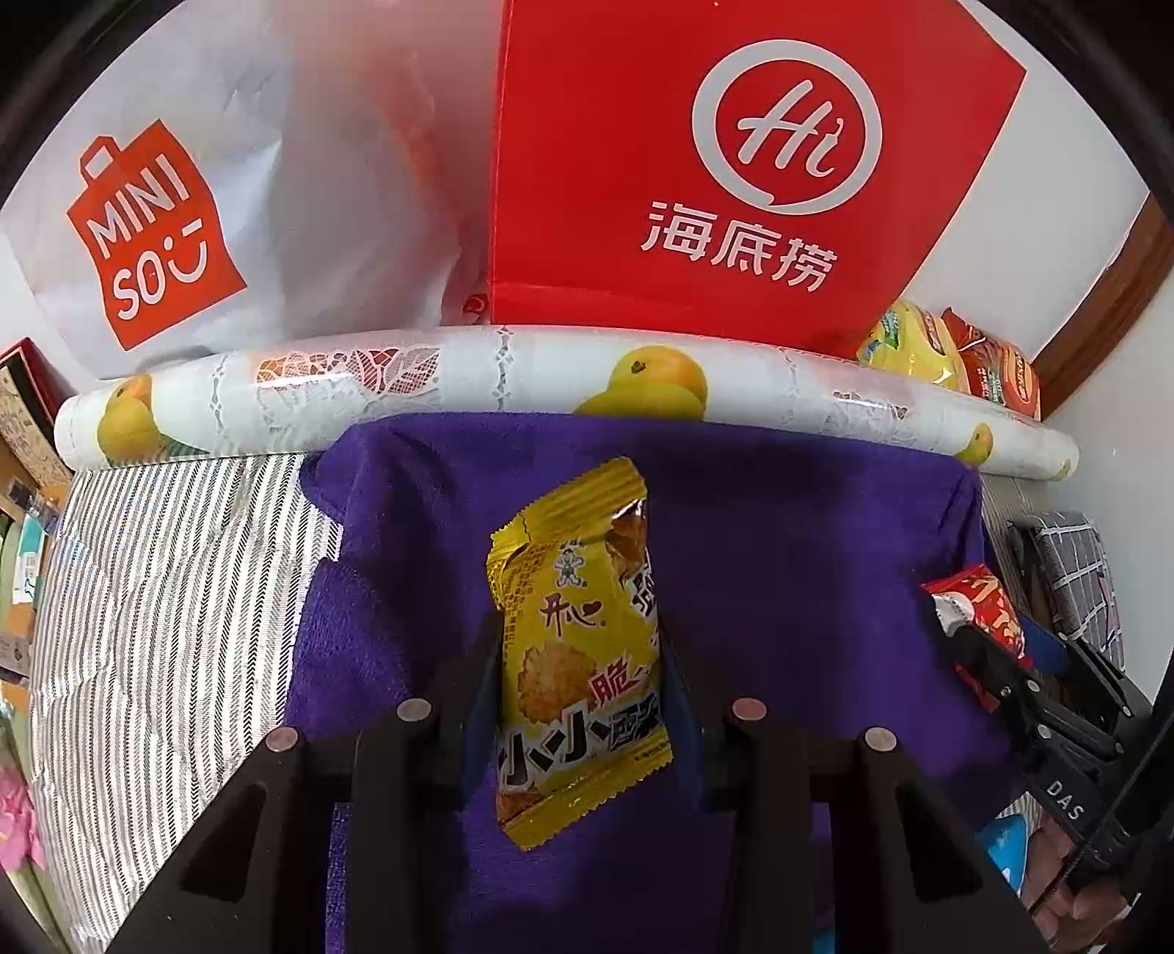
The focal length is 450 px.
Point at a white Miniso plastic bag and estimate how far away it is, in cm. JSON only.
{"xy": [303, 227], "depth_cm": 11.9}
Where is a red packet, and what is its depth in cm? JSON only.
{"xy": [752, 170], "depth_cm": 13.3}
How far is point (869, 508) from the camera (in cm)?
20.6
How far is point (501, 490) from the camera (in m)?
0.176
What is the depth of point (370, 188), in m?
0.129
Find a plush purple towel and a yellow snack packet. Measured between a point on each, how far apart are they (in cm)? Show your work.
Plush purple towel: pixel (792, 551), depth ≈ 19.3 cm
Yellow snack packet: pixel (580, 733), depth ≈ 8.8 cm
Offset across the image ≈ 10.3 cm
Depth offset = 19.3 - 8.8 = 10.5 cm
Straight-line distance = √(offset across the image² + depth offset²) = √(10.3² + 10.5²) = 14.7 cm
